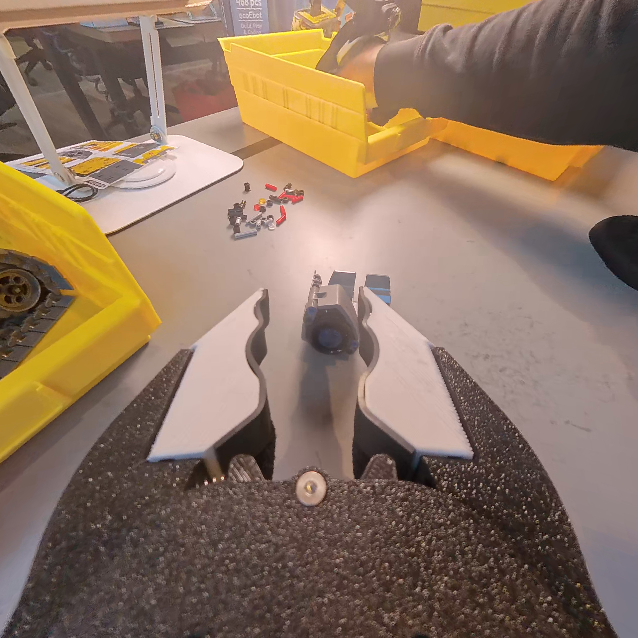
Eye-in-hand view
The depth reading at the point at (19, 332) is 193 mm.
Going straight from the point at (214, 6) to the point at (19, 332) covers 1958 mm.
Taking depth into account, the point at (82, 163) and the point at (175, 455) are 457 mm apart.
